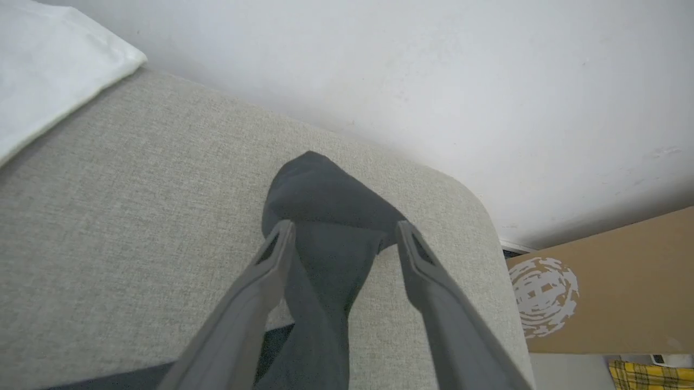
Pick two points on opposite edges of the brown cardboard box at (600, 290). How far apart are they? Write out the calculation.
Physical size ~ 25.3 cm
Edges: (600, 233), (601, 354)
Apparent size = sqrt((601 - 600)**2 + (354 - 233)**2) = 121 px
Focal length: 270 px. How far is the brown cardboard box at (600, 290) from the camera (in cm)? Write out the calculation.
Depth = focal length * physical size / apparent size = 270 * 25.3 / 121 = 56.5 cm
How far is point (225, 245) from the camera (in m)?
0.16
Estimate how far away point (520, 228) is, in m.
0.65
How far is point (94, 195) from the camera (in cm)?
14.4
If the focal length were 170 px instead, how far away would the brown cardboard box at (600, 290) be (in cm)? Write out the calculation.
Depth = focal length * physical size / apparent size = 170 * 25.3 / 121 = 35.5 cm
